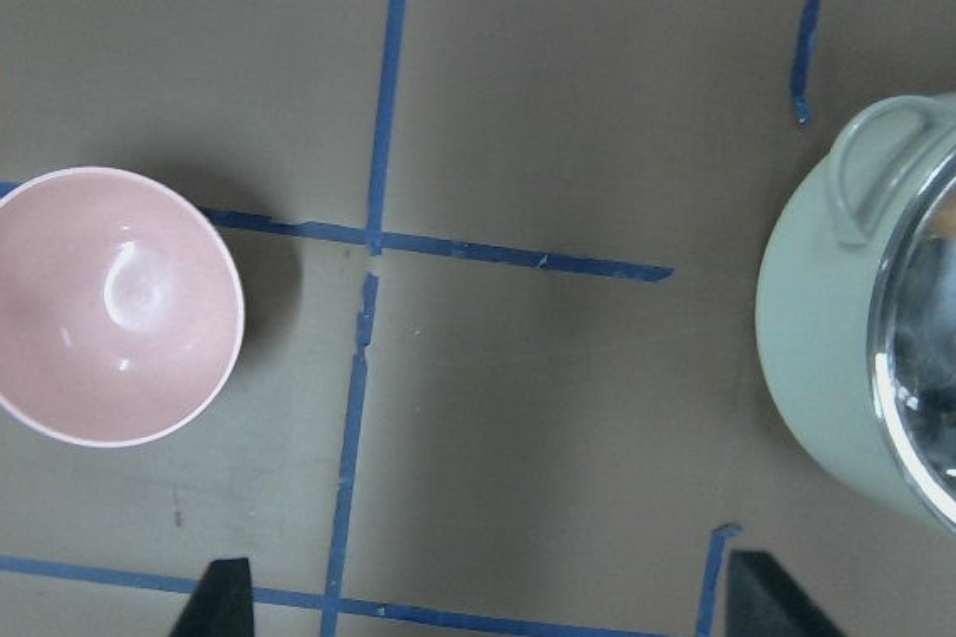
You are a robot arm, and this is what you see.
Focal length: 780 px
Q: What is the Euclidean distance from the gripper fingertips to the pot at column 822, row 347, in centimeters? Round it. Leave out the unit.
A: 33
